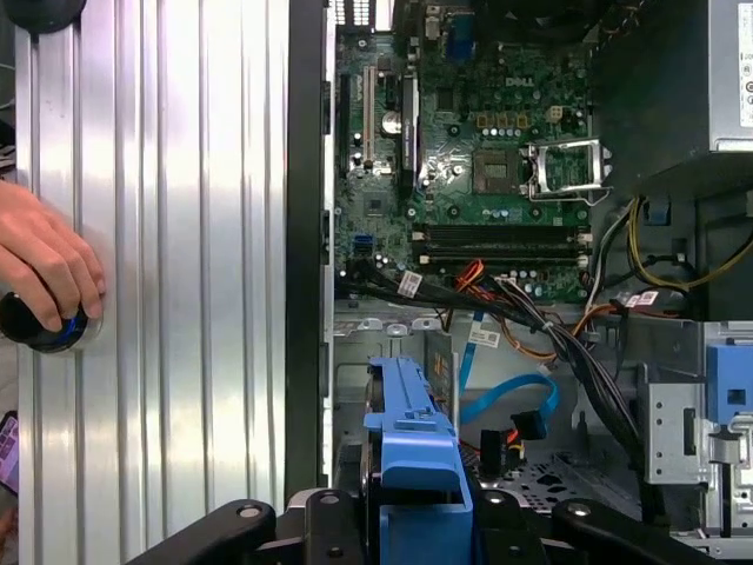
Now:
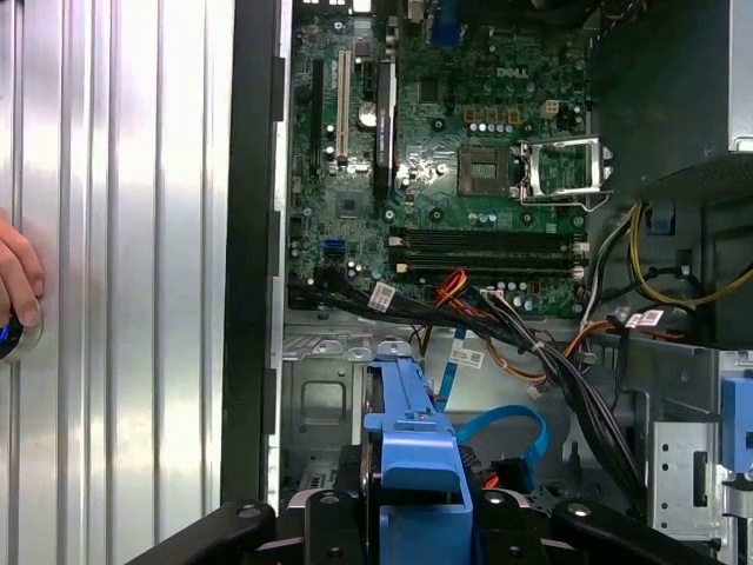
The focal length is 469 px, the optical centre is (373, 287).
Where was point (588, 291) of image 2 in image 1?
[592, 277]
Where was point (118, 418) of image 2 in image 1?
[171, 398]
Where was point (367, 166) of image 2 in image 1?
[391, 169]
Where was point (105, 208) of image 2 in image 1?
[155, 212]
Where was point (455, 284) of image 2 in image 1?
[473, 272]
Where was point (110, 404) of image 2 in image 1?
[163, 386]
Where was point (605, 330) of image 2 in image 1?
[608, 312]
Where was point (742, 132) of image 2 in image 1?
[721, 134]
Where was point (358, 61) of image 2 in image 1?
[380, 75]
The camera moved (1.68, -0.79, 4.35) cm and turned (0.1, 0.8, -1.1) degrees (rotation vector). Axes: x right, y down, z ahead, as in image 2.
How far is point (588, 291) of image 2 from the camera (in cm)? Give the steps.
In image 1: (592, 277)
Lens distortion: small
Corrected for the turn = (592, 277) rotated by (-0.1, -0.8, 1.1) degrees = (584, 282)
Shift in y = 282 - 291 = -9 px, too small to triangulate
Depth ~ 38.6 cm
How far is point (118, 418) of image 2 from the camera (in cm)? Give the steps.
In image 1: (171, 398)
Lens distortion: small
Corrected for the turn = (171, 398) rotated by (-0.1, -0.8, 1.1) degrees = (161, 396)
Shift in x = 161 - 118 = 43 px
Pixels from centre = 161 - 373 = -212 px
Depth = (focal length * move right - pixels from centre * move ahead) / shift = (469 * 1.68 - (-212) * 4.35) / 43 = (787.92 - (-922.2)) / 43 = 1710.12 / 43 = 39.8 cm
